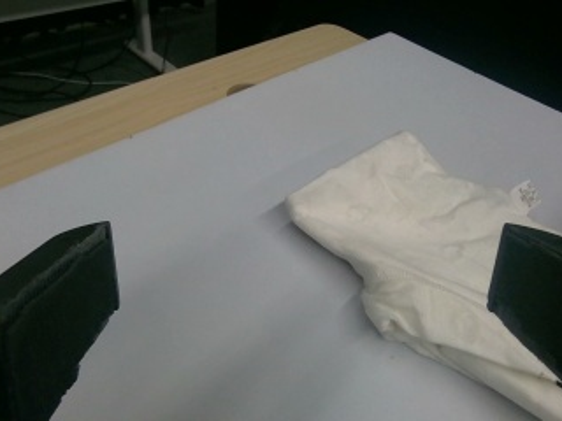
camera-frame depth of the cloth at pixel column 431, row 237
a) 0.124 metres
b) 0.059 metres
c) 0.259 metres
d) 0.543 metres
c)
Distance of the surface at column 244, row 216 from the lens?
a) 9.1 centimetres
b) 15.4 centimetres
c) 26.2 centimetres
c)
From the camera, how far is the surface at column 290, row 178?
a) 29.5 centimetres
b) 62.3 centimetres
a)
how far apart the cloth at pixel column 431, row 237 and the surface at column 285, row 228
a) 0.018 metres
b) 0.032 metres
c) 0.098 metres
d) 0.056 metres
c)
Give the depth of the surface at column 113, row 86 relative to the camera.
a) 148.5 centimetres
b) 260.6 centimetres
a)
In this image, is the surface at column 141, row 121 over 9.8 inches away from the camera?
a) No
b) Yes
b)
